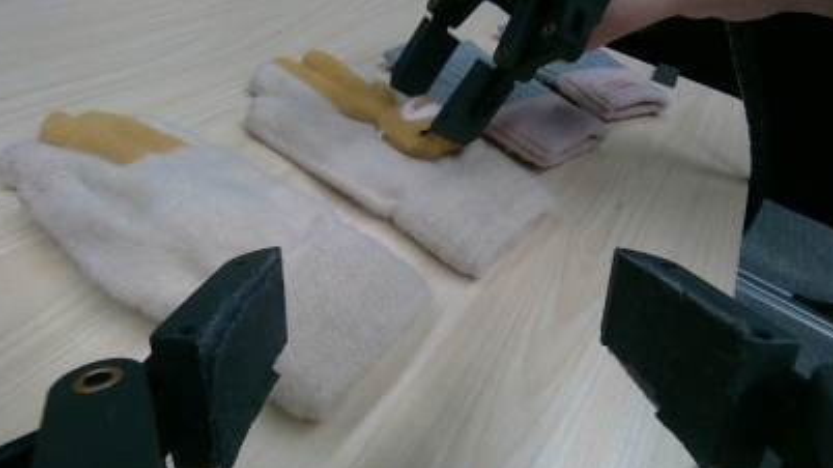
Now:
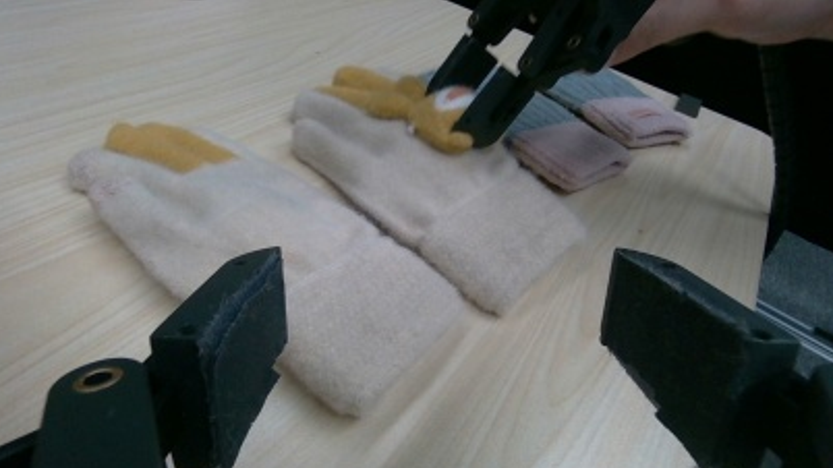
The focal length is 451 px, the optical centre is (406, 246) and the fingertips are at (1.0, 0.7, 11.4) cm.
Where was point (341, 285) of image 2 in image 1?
[298, 278]
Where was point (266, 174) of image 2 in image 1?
[217, 162]
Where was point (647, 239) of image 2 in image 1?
[626, 213]
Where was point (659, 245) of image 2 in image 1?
[639, 219]
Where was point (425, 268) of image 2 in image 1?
[391, 252]
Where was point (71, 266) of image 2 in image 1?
[2, 271]
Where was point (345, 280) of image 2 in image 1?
[302, 273]
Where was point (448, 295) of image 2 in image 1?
[415, 284]
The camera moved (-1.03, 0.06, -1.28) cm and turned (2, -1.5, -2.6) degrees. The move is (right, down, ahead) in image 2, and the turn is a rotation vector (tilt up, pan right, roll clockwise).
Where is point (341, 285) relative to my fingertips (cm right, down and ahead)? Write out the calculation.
In image 1: (298, 278)
Lens distortion: small
Corrected for the turn = (298, 278) rotated by (-2, 1.5, 2.6) degrees = (308, 289)
Shift in x = 308 - 341 = -33 px
Pixels from centre = 308 - 406 = -98 px
Depth = (focal length · move right - pixels from centre · move ahead) / shift = (451 · (-1.03) - (-98) · (-1.28)) / (-33) = (-464.53 - 125.44) / (-33) = -589.97 / (-33) = 17.9 cm
Right of the camera = (x - centre x) · depth / focal length = (341 - 406) · 17.9 / 451 = -2.6 cm
Down from the camera = (y - centre y) · depth / focal length = (285 - 246) · 17.9 / 451 = 1.5 cm
Offset = (right, down, depth) - fingertips = (-2.6, 1.5, 17.9) - (1.0, 0.7, 11.4) = (-3.6, 0.8, 6.5) cm
Between the fingers? no
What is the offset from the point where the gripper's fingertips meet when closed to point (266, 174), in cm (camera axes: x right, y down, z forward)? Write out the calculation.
In image 1: (217, 162)
Lens distortion: small
Corrected for the turn = (217, 162) rotated by (-2, 1.5, 2.6) degrees = (235, 171)
Shift in x = 235 - 266 = -31 px
Pixels from centre = 235 - 406 = -171 px
Depth = (focal length · move right - pixels from centre · move ahead) / shift = (451 · (-1.03) - (-171) · (-1.28)) / (-31) = (-464.53 - 218.88) / (-31) = -683.41 / (-31) = 22.0 cm
Right of the camera = (x - centre x) · depth / focal length = (266 - 406) · 22.0 / 451 = -6.8 cm
Down from the camera = (y - centre y) · depth / focal length = (174 - 246) · 22.0 / 451 = -3.5 cm
Offset = (right, down, depth) - fingertips = (-6.8, -3.5, 22.0) - (1.0, 0.7, 11.4) = (-7.8, -4.2, 10.6) cm
Between the fingers? no
